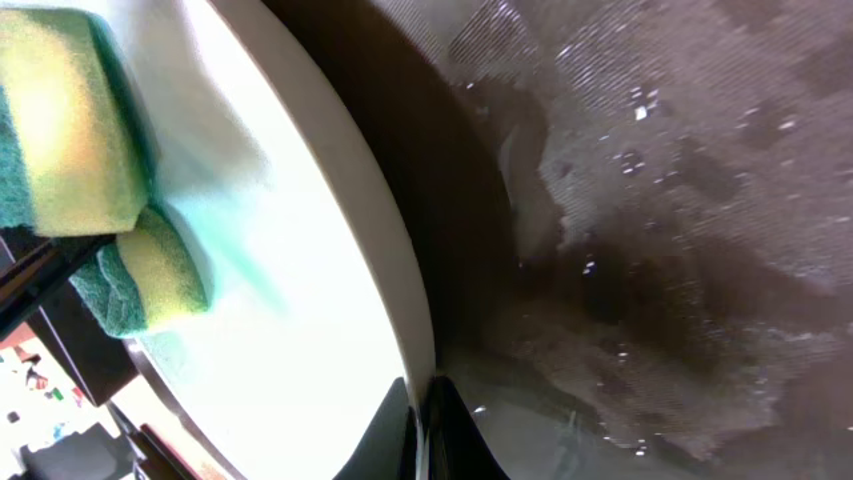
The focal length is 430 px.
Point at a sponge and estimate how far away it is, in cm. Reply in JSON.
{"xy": [137, 284], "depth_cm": 13.8}
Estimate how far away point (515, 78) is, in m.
0.07
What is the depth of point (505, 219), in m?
0.08
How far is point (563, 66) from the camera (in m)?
0.06
